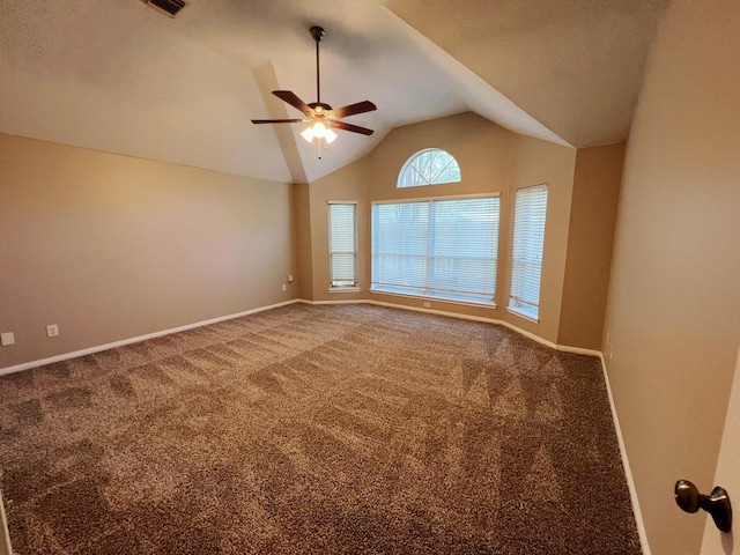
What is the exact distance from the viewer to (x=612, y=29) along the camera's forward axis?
6.30ft

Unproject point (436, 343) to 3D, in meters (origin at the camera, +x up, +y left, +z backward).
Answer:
(-0.86, -0.86, -3.89)

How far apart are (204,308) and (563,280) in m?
5.06

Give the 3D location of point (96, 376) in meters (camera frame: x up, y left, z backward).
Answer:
(-1.00, 2.77, -3.04)

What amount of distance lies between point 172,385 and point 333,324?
7.55 ft

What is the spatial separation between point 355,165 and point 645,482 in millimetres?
5519

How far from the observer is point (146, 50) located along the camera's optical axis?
282 centimetres

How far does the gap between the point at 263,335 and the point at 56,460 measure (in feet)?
7.86

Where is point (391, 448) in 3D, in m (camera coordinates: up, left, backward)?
(-1.16, -0.15, -2.04)

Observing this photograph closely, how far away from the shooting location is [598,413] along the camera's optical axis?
2.40 meters

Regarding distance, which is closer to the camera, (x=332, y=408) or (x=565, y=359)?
(x=332, y=408)

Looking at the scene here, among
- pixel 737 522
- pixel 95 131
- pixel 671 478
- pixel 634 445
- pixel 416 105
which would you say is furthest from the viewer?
pixel 416 105

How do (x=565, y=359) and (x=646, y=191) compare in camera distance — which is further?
(x=565, y=359)

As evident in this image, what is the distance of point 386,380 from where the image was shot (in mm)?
2943

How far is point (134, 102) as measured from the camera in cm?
324

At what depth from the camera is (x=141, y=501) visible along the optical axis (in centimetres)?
164

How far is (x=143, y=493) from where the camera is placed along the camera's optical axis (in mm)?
1693

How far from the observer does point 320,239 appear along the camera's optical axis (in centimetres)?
588

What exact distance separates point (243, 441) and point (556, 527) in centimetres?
192

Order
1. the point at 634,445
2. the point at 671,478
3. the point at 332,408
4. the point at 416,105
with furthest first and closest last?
the point at 416,105
the point at 332,408
the point at 634,445
the point at 671,478

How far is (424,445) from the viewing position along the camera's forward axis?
2.06 meters

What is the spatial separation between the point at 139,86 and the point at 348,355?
3.62m

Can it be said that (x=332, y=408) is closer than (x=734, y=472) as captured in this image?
No
